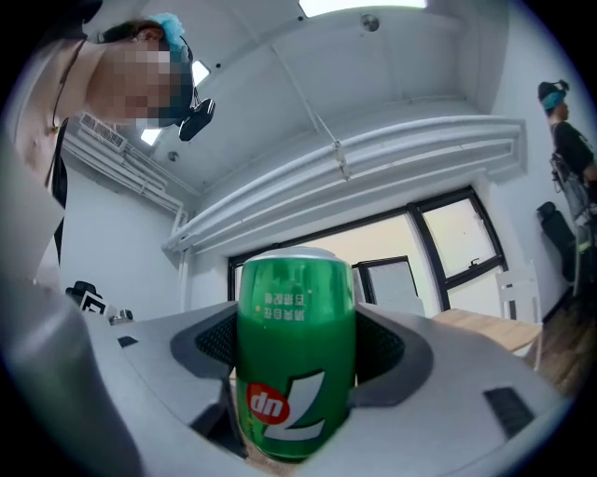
Please tell me the depth of the surface at (x=340, y=224) as seen from the camera. -> 5.2 ft
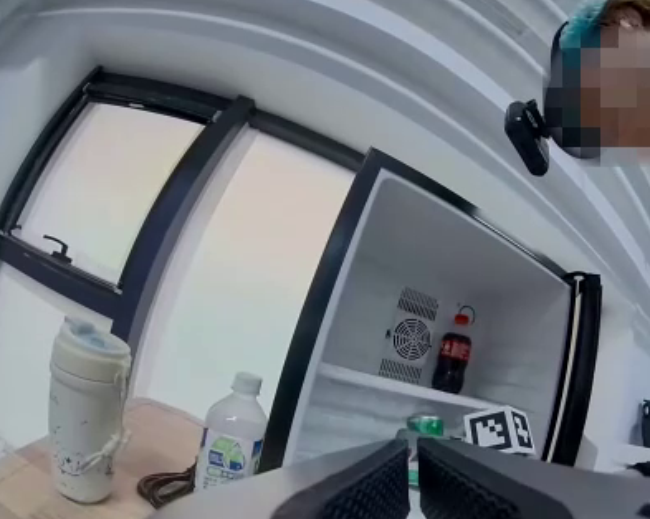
Please tell me the depth of the surface at (x=325, y=268) as seen from the camera. -> 0.8 ft
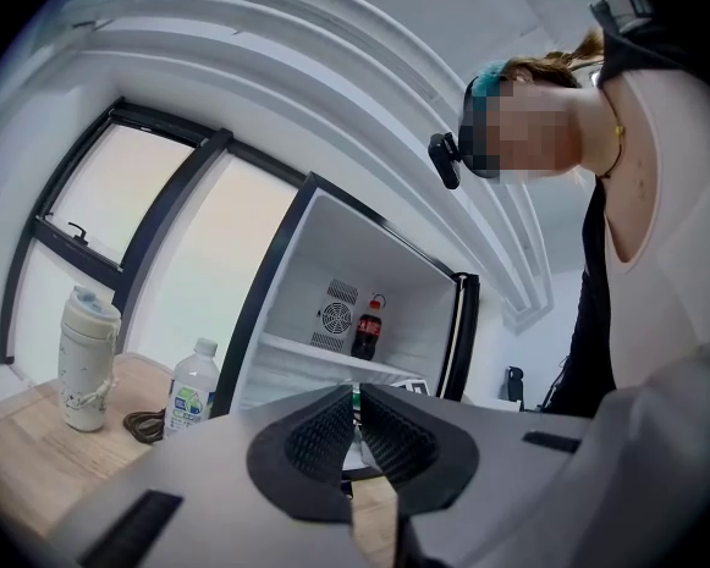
Please tell me the depth of the surface at (x=407, y=431) as seen from the camera. -> 0.2 ft
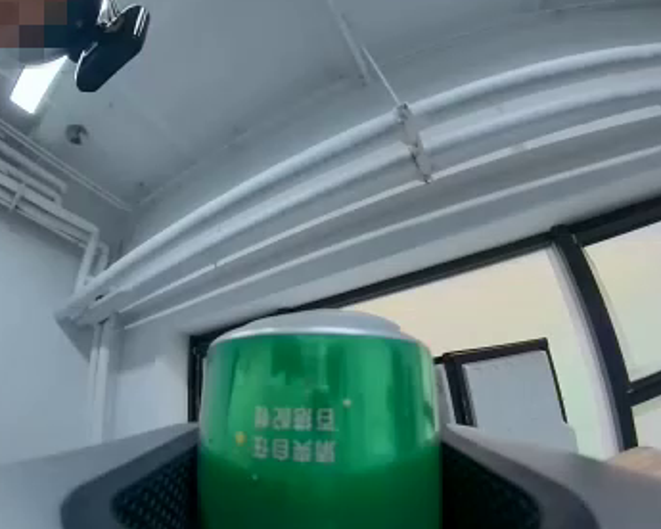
Please tell me the depth of the surface at (x=416, y=443) as seen from the camera. -> 0.2 ft
